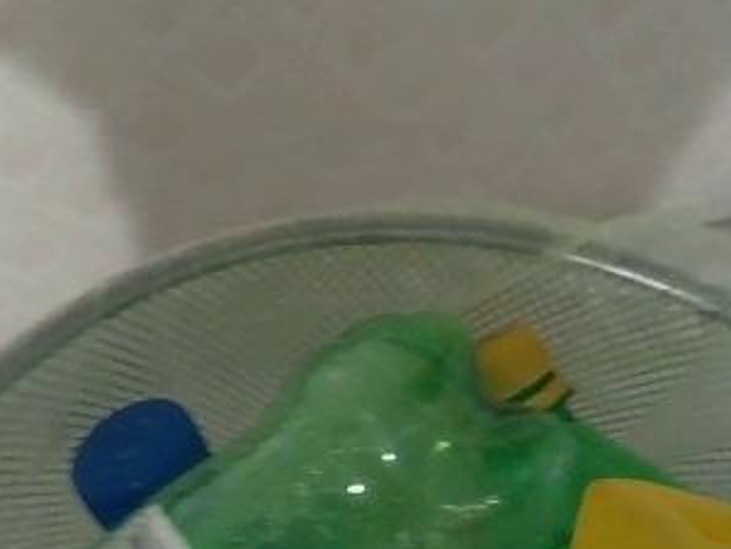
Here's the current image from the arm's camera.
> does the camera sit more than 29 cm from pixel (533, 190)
yes
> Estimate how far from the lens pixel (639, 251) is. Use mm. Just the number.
238
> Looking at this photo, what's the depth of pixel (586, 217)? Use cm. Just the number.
62.2
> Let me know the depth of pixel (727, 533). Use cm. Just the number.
8.6
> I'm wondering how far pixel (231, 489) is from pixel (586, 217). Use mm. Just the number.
477
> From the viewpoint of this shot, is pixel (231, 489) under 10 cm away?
no
